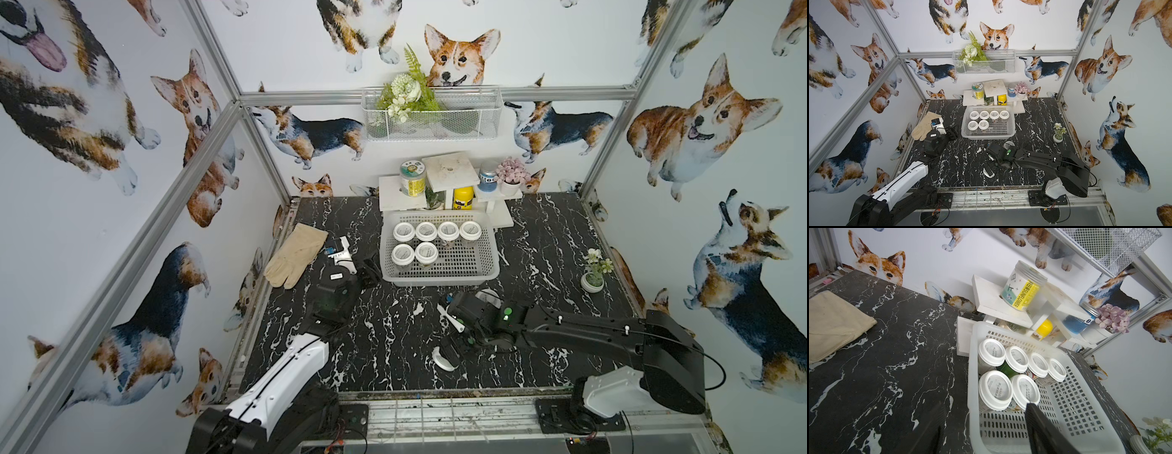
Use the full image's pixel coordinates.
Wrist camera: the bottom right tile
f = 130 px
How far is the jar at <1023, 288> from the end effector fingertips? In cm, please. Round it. approx. 27 cm
